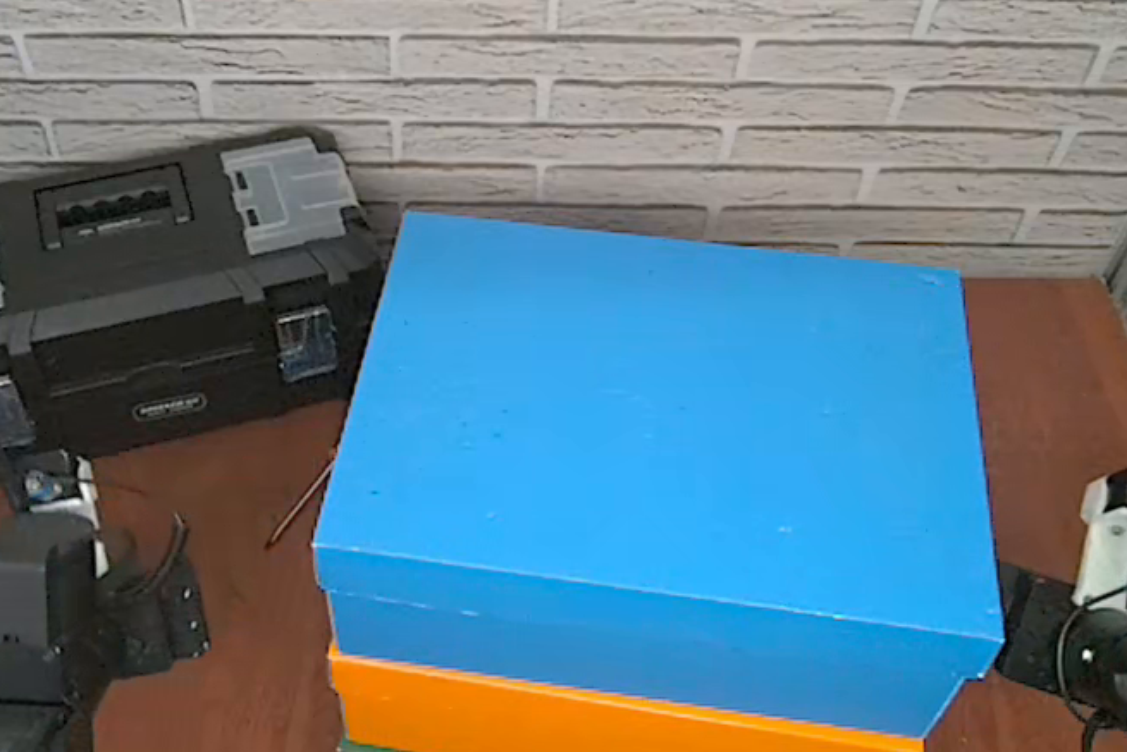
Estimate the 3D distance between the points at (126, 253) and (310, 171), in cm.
17.1
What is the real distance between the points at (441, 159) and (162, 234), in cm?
28.5
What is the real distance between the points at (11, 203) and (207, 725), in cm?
45.5
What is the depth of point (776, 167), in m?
1.180
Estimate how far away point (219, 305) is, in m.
0.989
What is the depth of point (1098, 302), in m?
1.236
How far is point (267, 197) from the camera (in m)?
1.043
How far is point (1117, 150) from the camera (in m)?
1.159
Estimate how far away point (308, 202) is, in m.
1.033
